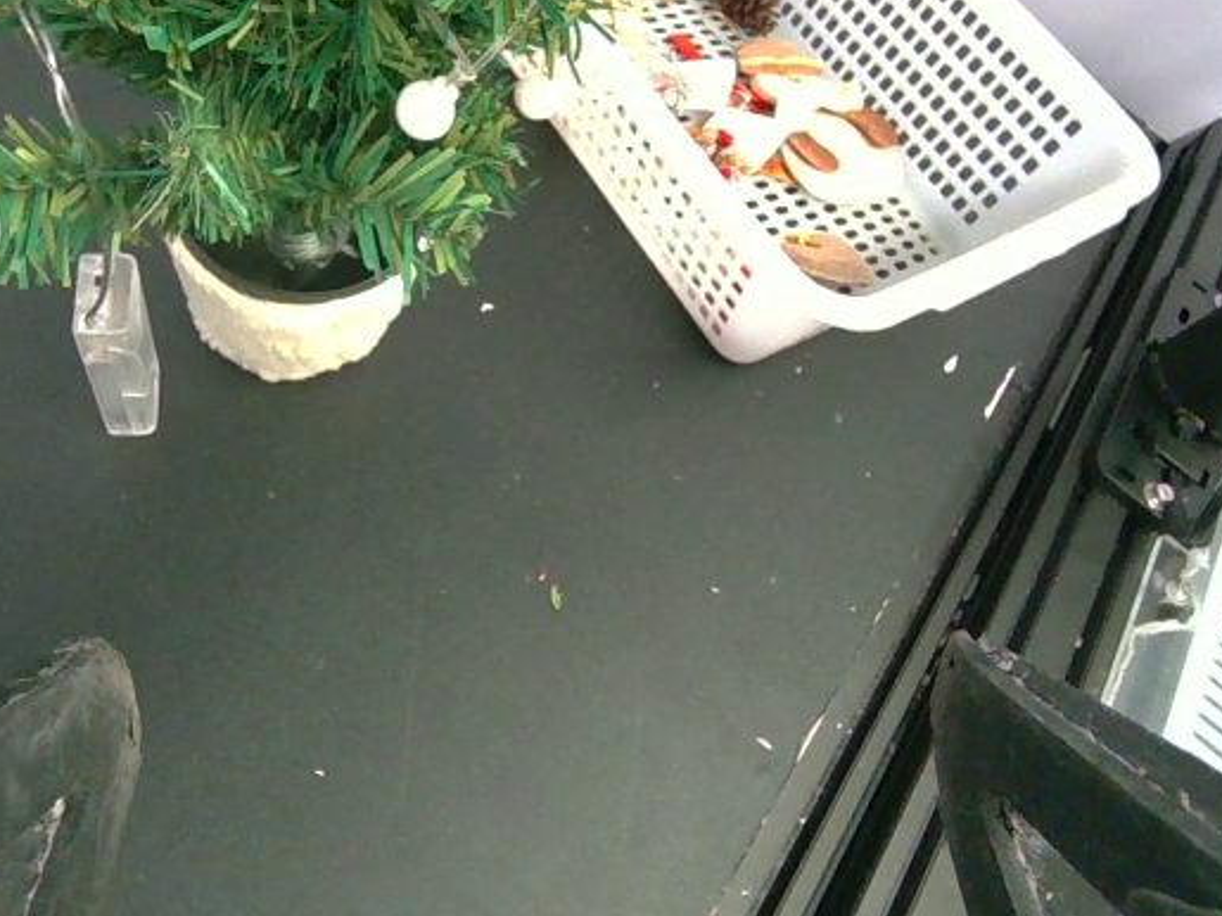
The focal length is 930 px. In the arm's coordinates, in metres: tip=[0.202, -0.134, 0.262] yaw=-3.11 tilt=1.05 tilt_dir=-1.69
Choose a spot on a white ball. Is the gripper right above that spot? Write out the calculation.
White ball: pixel (428, 103)
Going straight down, the gripper lands at: (346, 890)
Error right in the image ~ -0.013 m (as if seen from straight overhead; perspective puts the point's pixel right of the landing spot)
Error up in the image ~ 0.165 m
Image right, in the arm's axes = (cos(yaw), sin(yaw)) = (cos(-3.11), sin(-3.11)) = (-1.000, -0.032)
Image up, in the arm's axes = (-sin(yaw), cos(yaw)) = (0.032, -1.000)
Move = error right * image right + error up * image up = -0.013 * (-1.000, -0.032) + 0.165 * (0.032, -1.000) = (0.018, -0.165) m
New position = tip + move = (0.202, -0.134) + (0.018, -0.165) = (0.220, -0.299) m
Length of the move = sqrt(0.018**2 + (-0.165)**2) = 0.166 m
Lined up (within 0.02 m)? 0.166 >= 0.02, so no
